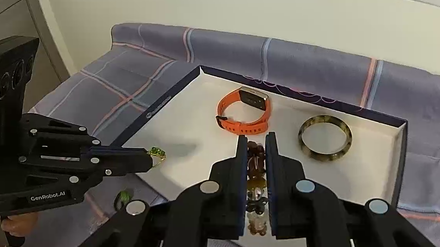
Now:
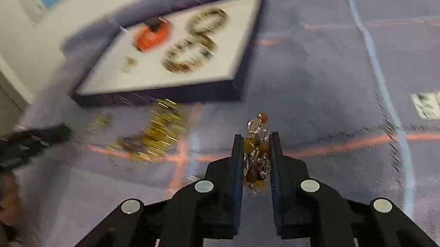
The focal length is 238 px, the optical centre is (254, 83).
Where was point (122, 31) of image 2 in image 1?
[201, 75]
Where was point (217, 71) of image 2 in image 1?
hidden
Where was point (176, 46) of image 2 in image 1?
hidden
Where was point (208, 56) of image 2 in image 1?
hidden
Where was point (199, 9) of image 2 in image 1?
[318, 106]
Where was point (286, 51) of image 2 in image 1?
hidden
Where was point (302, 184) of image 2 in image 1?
on the gripper
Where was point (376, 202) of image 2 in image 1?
on the gripper
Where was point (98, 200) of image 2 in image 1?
out of view
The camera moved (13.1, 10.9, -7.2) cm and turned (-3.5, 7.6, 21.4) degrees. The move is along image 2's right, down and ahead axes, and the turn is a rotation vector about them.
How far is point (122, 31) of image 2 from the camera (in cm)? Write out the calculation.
In image 1: (201, 75)
Lens distortion: too large to triangulate
Depth: about 41.6 cm
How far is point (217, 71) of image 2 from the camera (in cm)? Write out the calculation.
In image 1: hidden, so can't triangulate
Depth: about 26.3 cm
